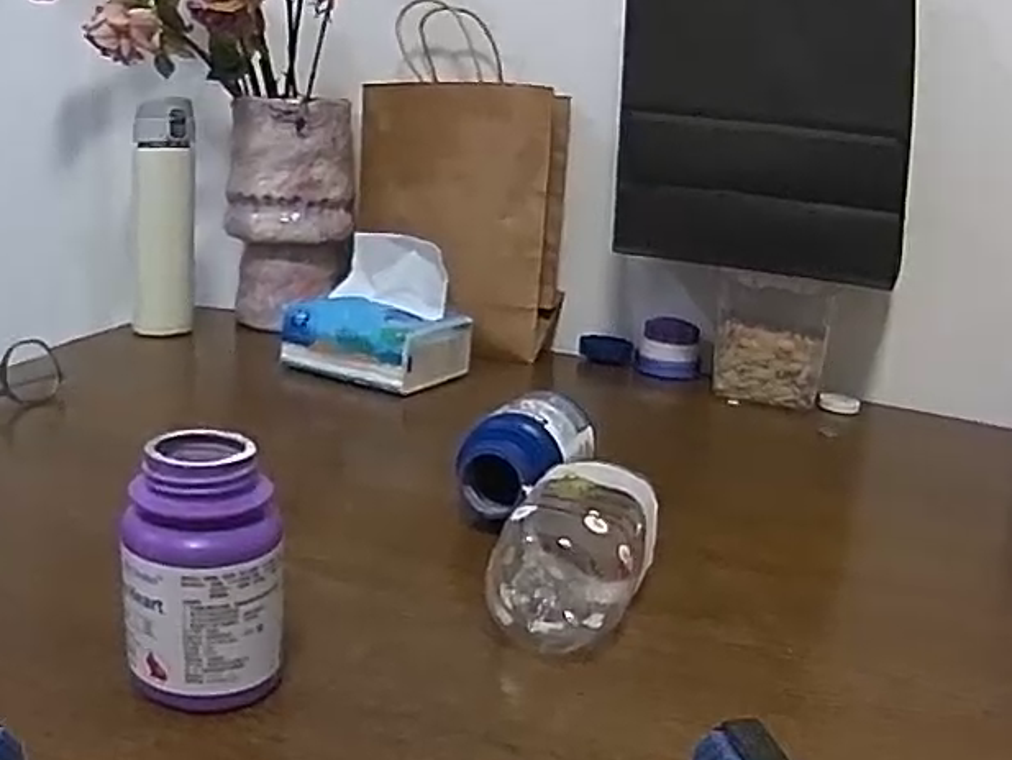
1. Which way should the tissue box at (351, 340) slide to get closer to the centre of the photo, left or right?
right
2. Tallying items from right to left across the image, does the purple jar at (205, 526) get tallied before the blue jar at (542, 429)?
no
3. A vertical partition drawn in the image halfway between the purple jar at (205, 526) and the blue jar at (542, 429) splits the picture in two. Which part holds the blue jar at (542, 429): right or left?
right
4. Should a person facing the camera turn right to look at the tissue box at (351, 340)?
yes
